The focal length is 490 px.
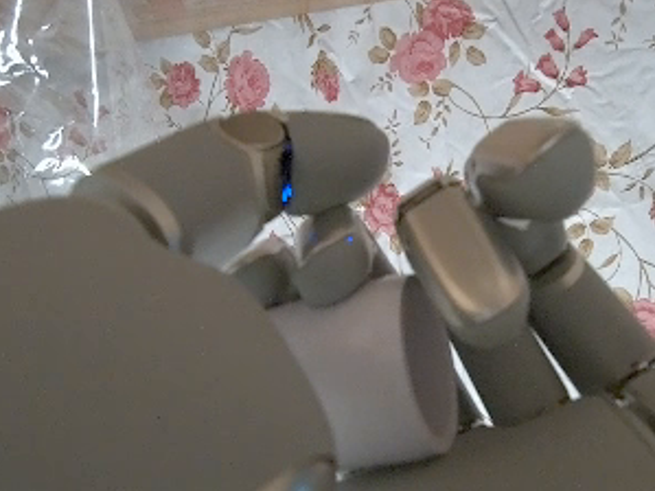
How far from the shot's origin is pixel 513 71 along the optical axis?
1.727 ft

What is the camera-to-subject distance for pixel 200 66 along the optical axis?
0.630 m

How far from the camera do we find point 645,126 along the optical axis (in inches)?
19.46

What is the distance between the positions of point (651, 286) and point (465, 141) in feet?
0.846

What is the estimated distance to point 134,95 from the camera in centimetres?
66.2

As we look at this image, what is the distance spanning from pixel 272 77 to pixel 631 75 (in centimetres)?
39.3

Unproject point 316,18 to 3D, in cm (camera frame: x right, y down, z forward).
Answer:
(-0.7, -22.8, 57.8)

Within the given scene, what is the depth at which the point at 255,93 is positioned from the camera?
613 mm

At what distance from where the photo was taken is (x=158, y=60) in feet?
2.117

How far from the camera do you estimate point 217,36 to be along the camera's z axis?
2.018 ft

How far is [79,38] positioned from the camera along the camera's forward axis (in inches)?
18.21

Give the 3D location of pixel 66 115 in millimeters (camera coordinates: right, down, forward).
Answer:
(-327, -147, 691)

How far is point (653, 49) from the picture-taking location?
48.6cm

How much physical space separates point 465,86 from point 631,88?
17.2cm

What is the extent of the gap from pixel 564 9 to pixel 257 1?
314 millimetres

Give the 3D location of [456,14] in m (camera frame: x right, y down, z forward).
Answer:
(0.141, -0.224, 0.536)
